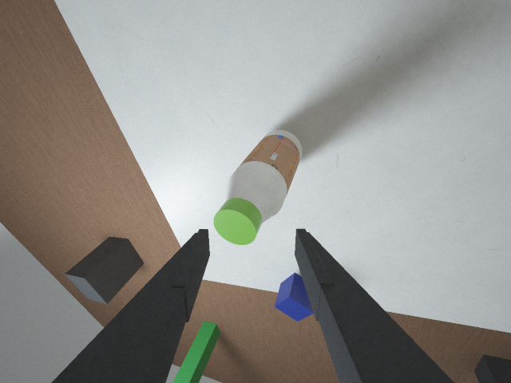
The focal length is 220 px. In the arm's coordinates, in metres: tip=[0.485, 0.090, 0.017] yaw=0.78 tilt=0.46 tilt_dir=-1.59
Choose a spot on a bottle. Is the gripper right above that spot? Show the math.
Bottle: at (258, 187)
Where the gripper would land: (274, 194)
Offset right in the picture ≈ -0.011 m
Offset up in the picture ≈ 0.007 m
Picture right, in the arm's axes = (cos(yaw), sin(yaw)) = (cos(0.78), sin(0.78)) = (0.711, 0.703)
Picture up, in the arm's axes = (-sin(yaw), cos(yaw)) = (-0.703, 0.711)
Move = offset right × picture right + offset up × picture up = -0.011 × (0.711, 0.703) + 0.007 × (-0.703, 0.711) = (-0.013, -0.003) m
Target = tip + move = (0.485, 0.090) + (-0.013, -0.003) = (0.472, 0.087) m
Length of the move = √((-0.013)² + (-0.003)²) = 0.013 m
Lined up (within 0.02 m)? 0.013 < 0.02, so yes
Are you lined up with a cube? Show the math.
Cube: at (294, 298)
Where the gripper would land: (274, 194)
Offset right in the picture ≈ 0.024 m
Offset up in the picture ≈ -0.210 m
Picture right, in the arm's axes = (cos(yaw), sin(yaw)) = (cos(0.78), sin(0.78)) = (0.711, 0.703)
Picture up, in the arm's axes = (-sin(yaw), cos(yaw)) = (-0.703, 0.711)
Move = offset right × picture right + offset up × picture up = 0.024 × (0.711, 0.703) + (-0.210) × (-0.703, 0.711) = (0.165, -0.132) m
Target = tip + move = (0.485, 0.090) + (0.165, -0.132) = (0.650, -0.042) m
Length of the move = √(0.165² + (-0.132)²) = 0.211 m
Lined up (within 0.02 m)? 0.211 ≥ 0.02, so no
